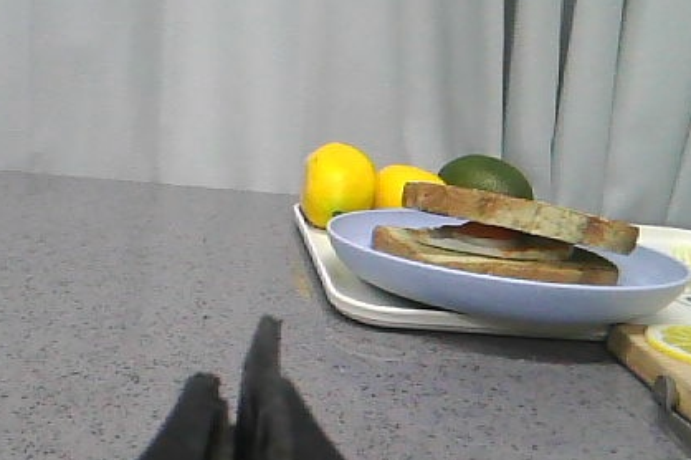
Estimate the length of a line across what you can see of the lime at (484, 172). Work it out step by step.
Real size ≈ 7.0 cm
Opposite edges: (443, 165), (528, 181)
Apparent size = √((528 − 443)² + (181 − 165)²) = 86 px
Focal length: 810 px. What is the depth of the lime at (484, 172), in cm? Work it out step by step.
Depth = focal length × real size ÷ apparent size = 810 × 7.0 ÷ 86 = 65.9 cm
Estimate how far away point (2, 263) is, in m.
0.528
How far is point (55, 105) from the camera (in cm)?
76.4
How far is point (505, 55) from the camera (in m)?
0.780
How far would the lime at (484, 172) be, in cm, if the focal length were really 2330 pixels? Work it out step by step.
Depth = focal length × real size ÷ apparent size = 2330 × 7.0 ÷ 86 = 189.7 cm
